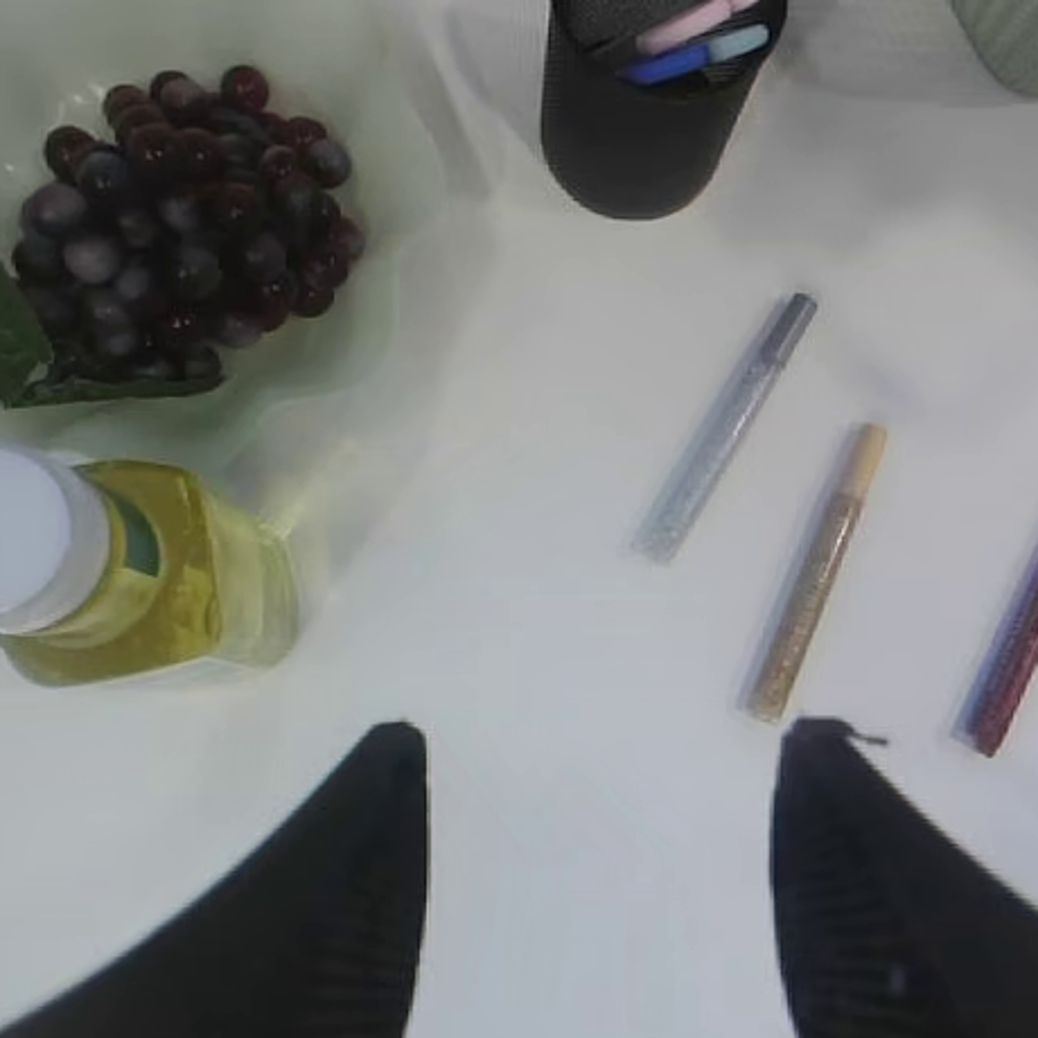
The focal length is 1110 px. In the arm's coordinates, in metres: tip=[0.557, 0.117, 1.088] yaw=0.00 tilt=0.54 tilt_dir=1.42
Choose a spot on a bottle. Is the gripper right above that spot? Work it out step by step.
Bottle: at (86, 567)
Spot straight below the gripper: (517, 723)
Gap right in the picture ~ -0.101 m
Gap up in the picture ~ 0.039 m
Picture right, in the arm's axes = (cos(yaw), sin(yaw)) = (cos(0.00), sin(0.00)) = (1.000, 0.000)
Picture up, in the arm's axes = (-sin(yaw), cos(yaw)) = (0.000, 1.000)
Move = gap right * picture right + gap up * picture up = -0.101 * (1.000, 0.000) + 0.039 * (0.000, 1.000) = (-0.101, 0.039) m
New position = tip + move = (0.557, 0.117) + (-0.101, 0.039) = (0.456, 0.156) m
Distance to move = sqrt((-0.101)**2 + 0.039**2) = 0.108 m
Lined up (within 0.02 m)? 0.108 >= 0.02, so no
